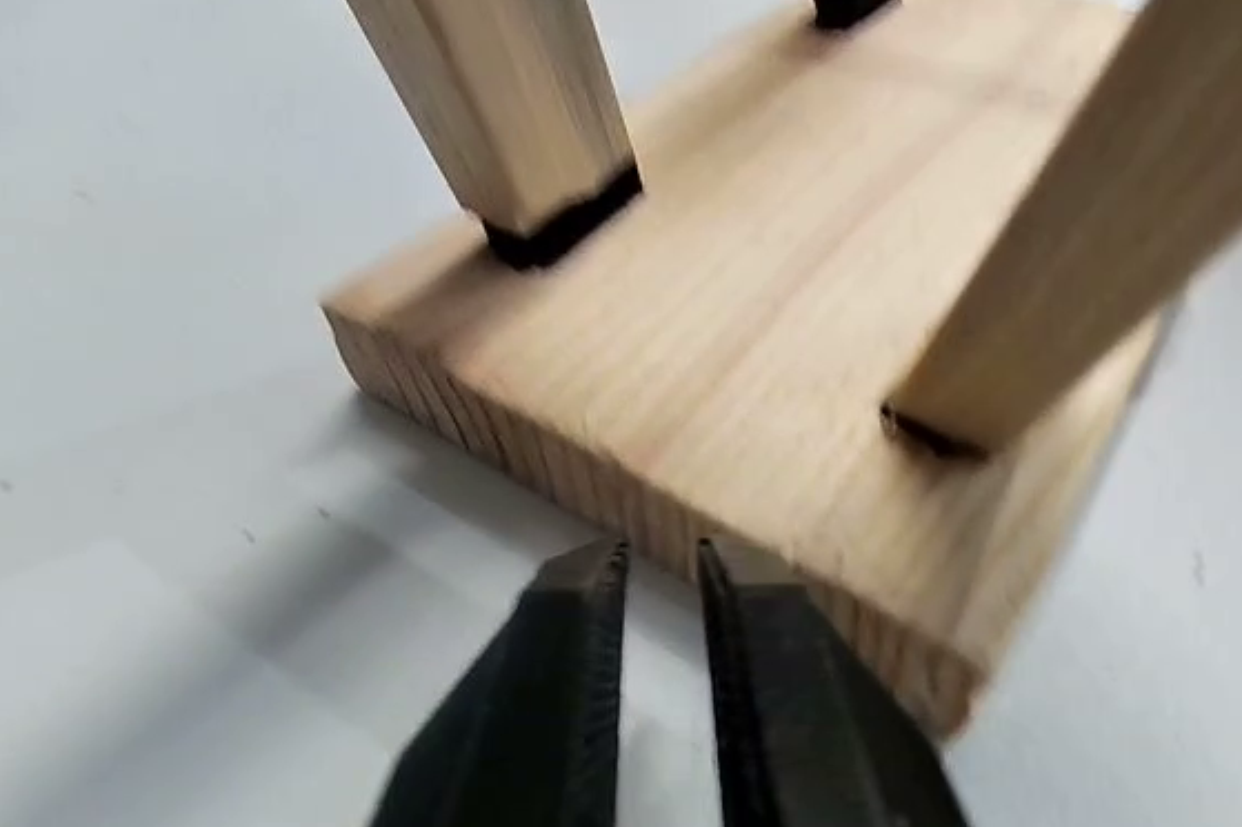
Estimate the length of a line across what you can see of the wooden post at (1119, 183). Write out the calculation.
Physical size ≈ 2.0 cm
Edges: (1060, 144), (1218, 248)
Apparent size = sqrt((1218 - 1060)^2 + (248 - 144)^2) = 189 px
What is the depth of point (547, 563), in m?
0.087
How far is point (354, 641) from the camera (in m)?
0.119
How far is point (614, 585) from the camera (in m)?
0.084
